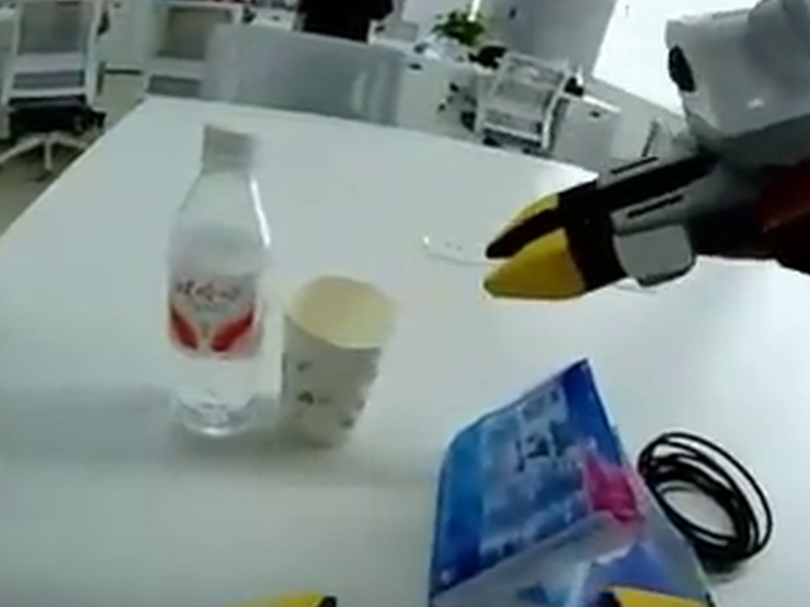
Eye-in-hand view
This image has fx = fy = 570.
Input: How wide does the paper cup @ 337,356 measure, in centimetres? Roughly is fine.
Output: About 5 cm across.
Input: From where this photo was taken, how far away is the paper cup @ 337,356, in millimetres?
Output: Its depth is about 284 mm.
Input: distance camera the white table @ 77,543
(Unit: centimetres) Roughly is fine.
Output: Around 21 cm.
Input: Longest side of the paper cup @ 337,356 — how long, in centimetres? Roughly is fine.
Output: It's about 10 cm long.
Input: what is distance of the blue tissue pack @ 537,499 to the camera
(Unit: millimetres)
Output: Roughly 255 mm from the viewpoint.
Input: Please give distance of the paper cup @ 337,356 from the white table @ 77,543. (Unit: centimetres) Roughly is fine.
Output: They're about 16 cm apart.
